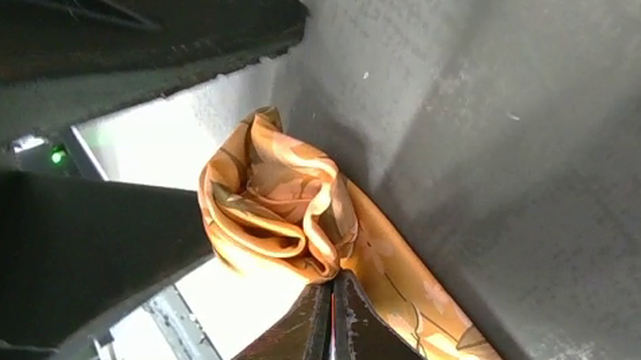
Operator: Tell me if the tool tip is pointed at the roll at 273,204 with no more than 48 mm of miss.
Robot: yes
Operator: how far in front of the tool tip is the roll at 273,204, along the approach
A rough figure will do. Tell me briefly.
Robot: 8 mm.
